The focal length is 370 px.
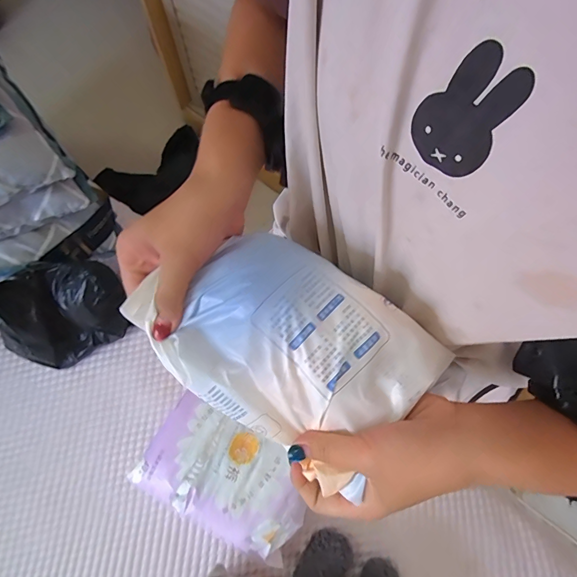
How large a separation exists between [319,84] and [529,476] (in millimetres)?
250

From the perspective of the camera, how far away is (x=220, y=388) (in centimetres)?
24.0

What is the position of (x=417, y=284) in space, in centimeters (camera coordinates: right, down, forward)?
(9.1, -0.3, 25.9)

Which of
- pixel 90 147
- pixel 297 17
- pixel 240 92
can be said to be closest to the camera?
pixel 297 17

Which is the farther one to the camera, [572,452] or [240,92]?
[240,92]

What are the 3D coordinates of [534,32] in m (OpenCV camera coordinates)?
(0.090, -0.094, 0.134)

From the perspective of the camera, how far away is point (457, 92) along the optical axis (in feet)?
0.531

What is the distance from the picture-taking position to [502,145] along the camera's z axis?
16.1cm

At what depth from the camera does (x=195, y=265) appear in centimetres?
25.7

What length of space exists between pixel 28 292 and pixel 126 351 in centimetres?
23.7

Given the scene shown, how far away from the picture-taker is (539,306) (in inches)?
7.28

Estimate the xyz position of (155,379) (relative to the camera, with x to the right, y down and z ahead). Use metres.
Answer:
(-0.299, 0.206, 0.836)

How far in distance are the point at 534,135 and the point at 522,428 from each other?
16.7 cm

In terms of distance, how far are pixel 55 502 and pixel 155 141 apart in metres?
1.555

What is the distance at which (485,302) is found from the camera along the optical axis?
21.2cm

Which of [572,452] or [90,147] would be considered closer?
[572,452]

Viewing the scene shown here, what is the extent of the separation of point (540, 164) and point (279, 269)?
156 millimetres

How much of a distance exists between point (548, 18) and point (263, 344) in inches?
7.88

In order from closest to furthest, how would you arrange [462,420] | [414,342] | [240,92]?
[462,420] < [414,342] < [240,92]

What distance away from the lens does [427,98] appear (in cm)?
17.2

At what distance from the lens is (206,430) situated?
69.7cm

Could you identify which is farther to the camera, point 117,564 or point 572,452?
point 117,564

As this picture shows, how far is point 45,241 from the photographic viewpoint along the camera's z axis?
749mm
